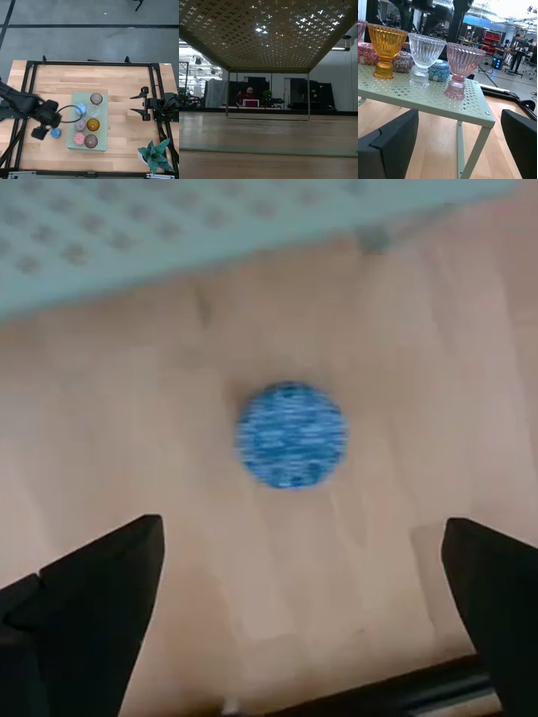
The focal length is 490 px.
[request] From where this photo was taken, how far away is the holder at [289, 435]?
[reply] ~27.6 cm
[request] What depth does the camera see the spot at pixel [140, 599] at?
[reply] ~9.1 cm
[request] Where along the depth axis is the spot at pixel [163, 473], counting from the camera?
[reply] ~31.2 cm
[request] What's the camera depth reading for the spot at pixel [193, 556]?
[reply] ~32.4 cm
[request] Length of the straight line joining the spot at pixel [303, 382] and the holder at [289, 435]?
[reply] ~5.0 cm
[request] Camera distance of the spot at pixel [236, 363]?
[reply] ~30.4 cm
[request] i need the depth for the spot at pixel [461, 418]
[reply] ~32.4 cm
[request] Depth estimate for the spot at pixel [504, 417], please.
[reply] ~32.7 cm
